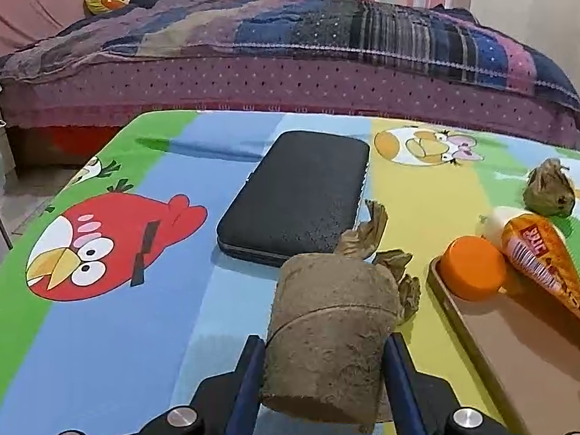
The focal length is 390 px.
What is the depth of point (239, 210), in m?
0.242
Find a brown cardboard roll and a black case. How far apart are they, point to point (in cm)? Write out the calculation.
Brown cardboard roll: pixel (335, 311), depth ~ 11.5 cm
Black case: pixel (300, 198), depth ~ 25.6 cm
Offset in the image plane ~ 5.6 cm
Depth offset = 25.6 - 11.5 = 14.1 cm
Distance = sqrt(offset in the image plane**2 + depth offset**2) = sqrt(5.6**2 + 14.1**2) = 15.2 cm
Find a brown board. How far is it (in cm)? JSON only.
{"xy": [536, 356], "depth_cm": 17.7}
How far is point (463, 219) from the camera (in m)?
0.273
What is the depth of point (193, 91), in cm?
102.1
